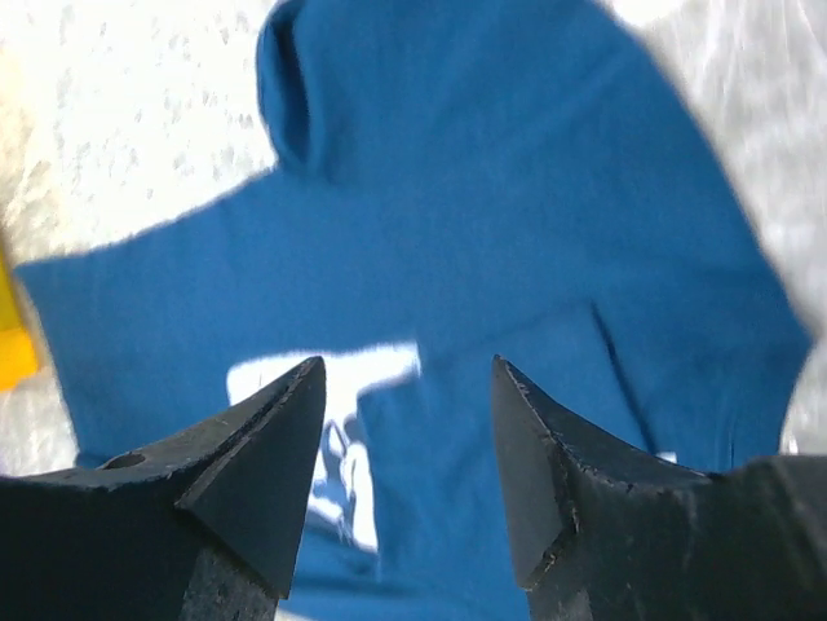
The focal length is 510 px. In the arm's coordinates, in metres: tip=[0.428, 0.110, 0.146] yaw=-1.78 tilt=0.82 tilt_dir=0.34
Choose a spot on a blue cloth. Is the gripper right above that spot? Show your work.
Blue cloth: pixel (495, 184)
Where the gripper would land: (540, 298)
Offset right in the image ~ -0.025 m
Offset up in the image ~ 0.057 m
Image right, in the arm's axes = (cos(yaw), sin(yaw)) = (cos(-1.78), sin(-1.78)) = (-0.208, -0.978)
Image up, in the arm's axes = (-sin(yaw), cos(yaw)) = (0.978, -0.208)
Move = offset right * image right + offset up * image up = -0.025 * (-0.208, -0.978) + 0.057 * (0.978, -0.208) = (0.061, 0.013) m
Target = tip + move = (0.428, 0.110) + (0.061, 0.013) = (0.489, 0.123) m
Length of the move = sqrt(0.061**2 + 0.013**2) = 0.062 m
Lined up (within 0.02 m)? 0.062 >= 0.02, so no
